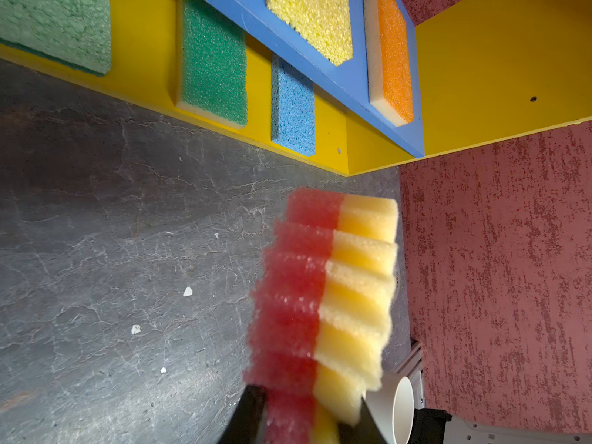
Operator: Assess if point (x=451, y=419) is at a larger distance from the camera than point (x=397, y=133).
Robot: yes
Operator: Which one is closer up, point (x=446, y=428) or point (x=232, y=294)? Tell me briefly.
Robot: Pretty sure it's point (x=232, y=294).
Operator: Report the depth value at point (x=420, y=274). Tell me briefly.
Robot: Depth: 714 millimeters.
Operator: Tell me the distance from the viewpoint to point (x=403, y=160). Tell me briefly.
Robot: Around 397 millimeters.
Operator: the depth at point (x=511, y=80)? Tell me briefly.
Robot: Close to 312 millimeters.
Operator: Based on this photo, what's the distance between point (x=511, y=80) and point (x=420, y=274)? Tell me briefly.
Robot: Best guess: 515 millimeters.
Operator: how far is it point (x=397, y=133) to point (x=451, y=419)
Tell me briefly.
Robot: About 376 millimeters.
